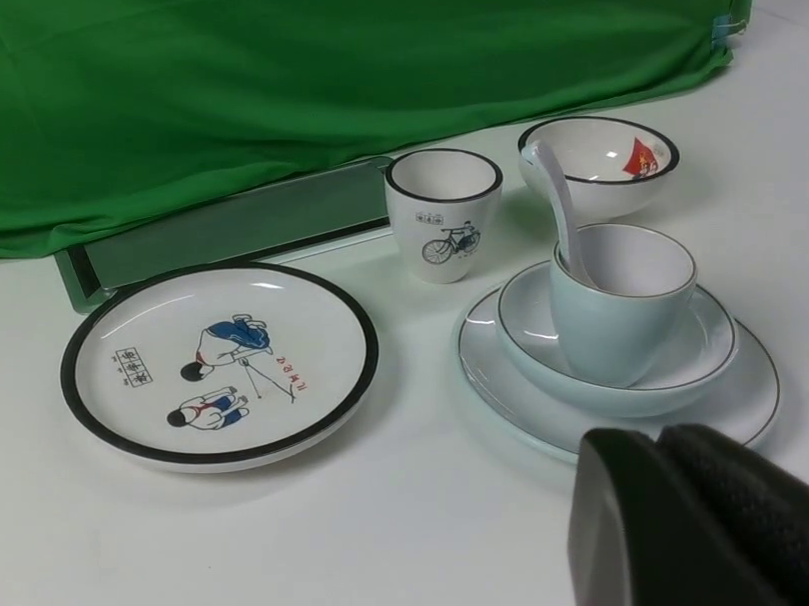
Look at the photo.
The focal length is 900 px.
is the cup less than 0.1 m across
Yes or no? yes
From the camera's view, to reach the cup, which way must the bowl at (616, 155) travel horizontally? left
